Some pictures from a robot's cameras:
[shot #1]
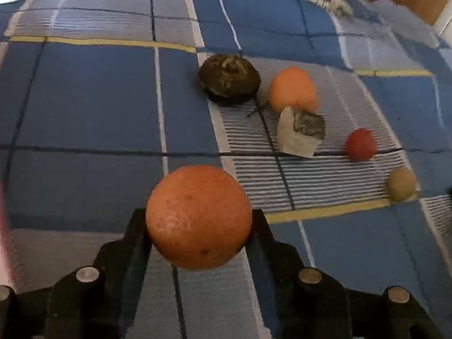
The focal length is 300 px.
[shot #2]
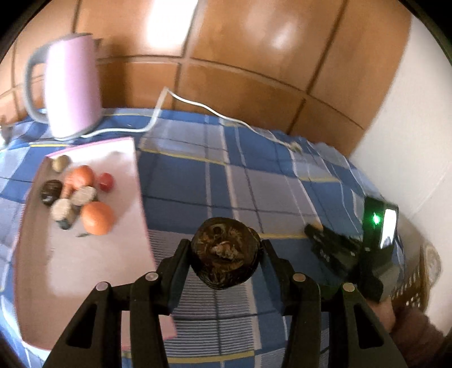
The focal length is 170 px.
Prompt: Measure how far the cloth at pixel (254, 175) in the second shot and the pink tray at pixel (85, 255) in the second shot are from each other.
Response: 30.8 centimetres

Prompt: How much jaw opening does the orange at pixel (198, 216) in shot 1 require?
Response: 3.6 centimetres

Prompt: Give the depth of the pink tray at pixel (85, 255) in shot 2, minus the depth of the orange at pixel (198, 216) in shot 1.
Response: 4.7 centimetres

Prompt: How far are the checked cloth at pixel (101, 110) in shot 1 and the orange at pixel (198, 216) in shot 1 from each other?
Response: 12.6 centimetres

